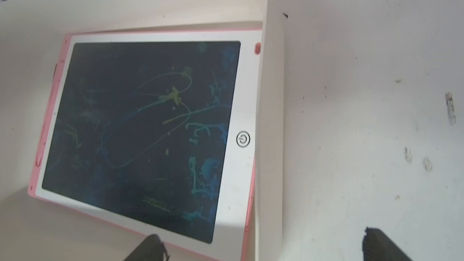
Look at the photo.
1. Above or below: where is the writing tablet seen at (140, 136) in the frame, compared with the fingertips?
above
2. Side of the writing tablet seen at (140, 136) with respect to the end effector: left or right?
left
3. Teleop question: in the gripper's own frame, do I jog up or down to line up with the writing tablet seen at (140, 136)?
down
